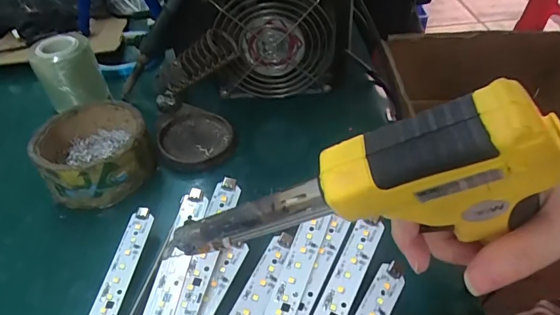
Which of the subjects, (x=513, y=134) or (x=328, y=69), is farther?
(x=328, y=69)

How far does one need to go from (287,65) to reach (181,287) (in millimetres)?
226

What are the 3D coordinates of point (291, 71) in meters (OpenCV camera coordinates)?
(0.011, -0.082, 0.392)

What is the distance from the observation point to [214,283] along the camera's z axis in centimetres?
25.4

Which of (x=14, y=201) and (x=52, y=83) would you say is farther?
(x=52, y=83)

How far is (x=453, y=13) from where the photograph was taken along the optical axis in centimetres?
136.5

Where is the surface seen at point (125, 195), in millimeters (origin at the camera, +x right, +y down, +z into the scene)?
(-125, 31, 336)

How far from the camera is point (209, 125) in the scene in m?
0.387

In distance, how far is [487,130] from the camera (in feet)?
0.476

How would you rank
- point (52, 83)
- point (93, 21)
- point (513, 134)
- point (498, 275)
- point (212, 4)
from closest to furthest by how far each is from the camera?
point (513, 134)
point (498, 275)
point (212, 4)
point (52, 83)
point (93, 21)

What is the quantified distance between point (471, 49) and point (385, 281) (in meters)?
0.645

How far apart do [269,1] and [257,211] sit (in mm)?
217

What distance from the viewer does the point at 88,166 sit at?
11.98 inches

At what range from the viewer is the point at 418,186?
0.523ft

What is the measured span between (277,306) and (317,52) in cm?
23.4

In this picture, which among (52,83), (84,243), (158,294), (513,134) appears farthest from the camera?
(52,83)

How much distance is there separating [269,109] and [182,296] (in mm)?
227

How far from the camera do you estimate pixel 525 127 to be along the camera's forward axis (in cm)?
13.8

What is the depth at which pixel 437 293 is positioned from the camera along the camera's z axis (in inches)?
10.20

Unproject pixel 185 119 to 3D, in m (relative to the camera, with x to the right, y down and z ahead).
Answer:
(-0.089, -0.036, 0.389)

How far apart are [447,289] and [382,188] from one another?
13.7 centimetres

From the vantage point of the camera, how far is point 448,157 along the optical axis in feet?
0.491
